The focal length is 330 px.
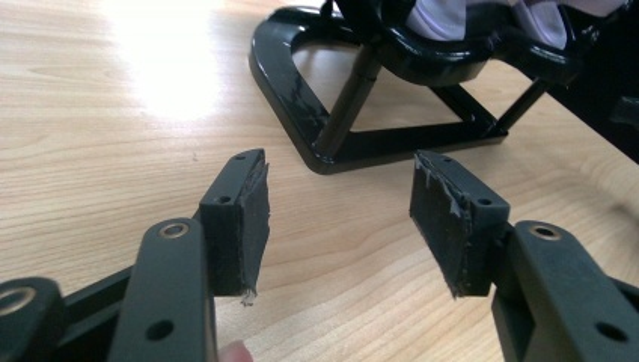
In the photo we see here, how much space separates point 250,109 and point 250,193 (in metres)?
0.185

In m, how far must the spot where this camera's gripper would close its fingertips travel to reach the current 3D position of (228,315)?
0.093

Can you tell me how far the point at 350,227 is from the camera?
0.699ft

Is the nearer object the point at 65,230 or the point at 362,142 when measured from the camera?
the point at 65,230

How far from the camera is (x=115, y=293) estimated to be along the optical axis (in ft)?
0.220

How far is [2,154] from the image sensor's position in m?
0.163

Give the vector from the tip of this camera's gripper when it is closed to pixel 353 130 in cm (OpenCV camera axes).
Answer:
(2.5, -3.9, 17.8)

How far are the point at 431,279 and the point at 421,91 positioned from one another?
25.2 centimetres

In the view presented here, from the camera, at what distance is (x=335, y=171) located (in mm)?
238

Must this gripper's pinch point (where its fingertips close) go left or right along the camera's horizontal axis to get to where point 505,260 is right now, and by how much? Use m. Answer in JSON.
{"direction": "right", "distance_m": 0.037}

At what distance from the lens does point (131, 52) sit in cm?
25.0

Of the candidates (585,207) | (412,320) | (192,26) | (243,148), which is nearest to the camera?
(412,320)

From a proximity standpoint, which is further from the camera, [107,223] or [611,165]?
[611,165]

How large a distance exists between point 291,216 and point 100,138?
121mm

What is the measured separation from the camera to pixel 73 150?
0.179 meters

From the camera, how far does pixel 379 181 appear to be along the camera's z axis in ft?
0.827

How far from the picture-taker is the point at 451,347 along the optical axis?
181mm

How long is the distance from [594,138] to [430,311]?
0.506 meters

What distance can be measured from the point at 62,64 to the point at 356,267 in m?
0.234

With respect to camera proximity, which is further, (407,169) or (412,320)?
(407,169)

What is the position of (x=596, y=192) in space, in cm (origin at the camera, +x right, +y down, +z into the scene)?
(32.3, 1.3, 37.9)

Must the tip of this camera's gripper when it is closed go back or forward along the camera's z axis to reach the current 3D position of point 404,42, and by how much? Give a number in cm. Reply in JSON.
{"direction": "forward", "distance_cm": 6.0}

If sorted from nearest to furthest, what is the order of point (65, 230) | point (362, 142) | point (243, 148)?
1. point (65, 230)
2. point (243, 148)
3. point (362, 142)

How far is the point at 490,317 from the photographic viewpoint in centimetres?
20.3

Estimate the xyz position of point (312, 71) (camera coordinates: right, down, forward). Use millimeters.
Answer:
(-7, -109, 327)

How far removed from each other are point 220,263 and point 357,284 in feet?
0.403

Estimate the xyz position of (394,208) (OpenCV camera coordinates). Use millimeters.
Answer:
(54, 20, 238)
